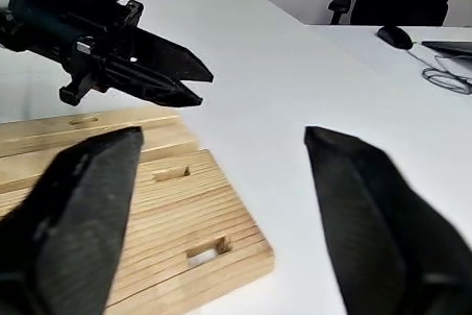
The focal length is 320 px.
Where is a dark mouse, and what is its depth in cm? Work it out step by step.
Position in the image: (396, 37)
Opposite edges: (382, 28), (412, 46)
Span in the image = √((412 − 382)² + (46 − 28)²) = 35 px
Physical span ≈ 8.6 cm
Distance = focal length × physical span ÷ span in the image = 320 × 8.6 ÷ 35 = 78.6 cm
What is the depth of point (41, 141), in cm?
32.2
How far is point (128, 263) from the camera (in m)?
0.23
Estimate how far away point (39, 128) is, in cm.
32.8
